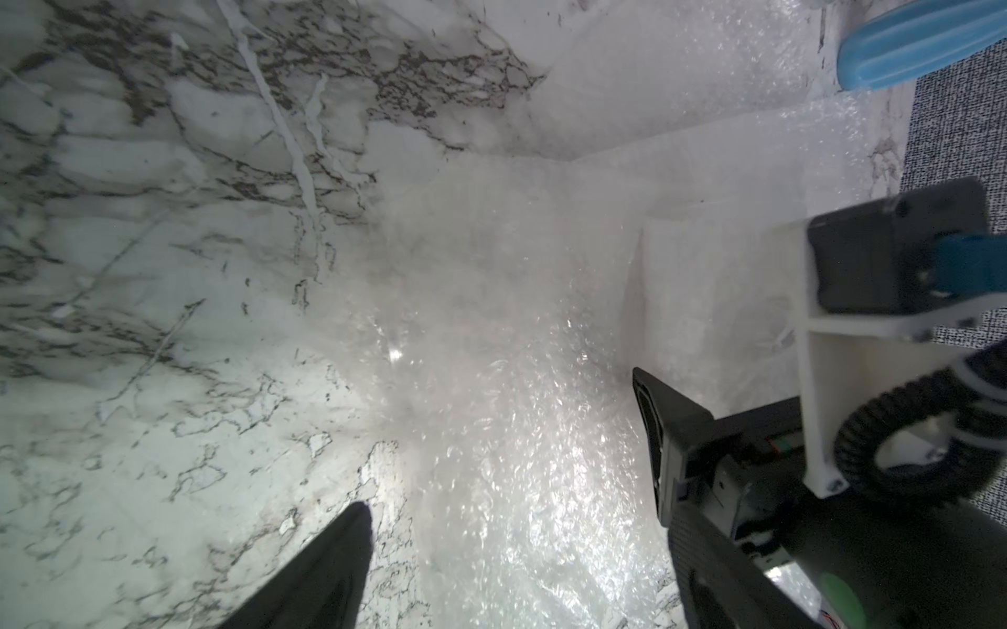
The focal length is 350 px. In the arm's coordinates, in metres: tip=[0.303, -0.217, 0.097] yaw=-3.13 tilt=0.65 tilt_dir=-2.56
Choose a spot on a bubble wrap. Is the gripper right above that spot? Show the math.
Bubble wrap: at (517, 381)
Where the gripper would land: (418, 412)
Offset right in the image ≈ 0.054 m
Offset up in the image ≈ 0.005 m
Image right, in the arm's axes = (cos(yaw), sin(yaw)) = (cos(-3.13), sin(-3.13)) = (-1.000, -0.012)
Image up, in the arm's axes = (-sin(yaw), cos(yaw)) = (0.012, -1.000)
Move = offset right * image right + offset up * image up = 0.054 * (-1.000, -0.012) + 0.005 * (0.012, -1.000) = (-0.054, -0.006) m
Target = tip + move = (0.303, -0.217) + (-0.054, -0.006) = (0.249, -0.223) m
Length of the move = sqrt((-0.054)^2 + (-0.006)^2) = 0.054 m
Lined up (within 0.02 m)? 0.054 >= 0.02, so no
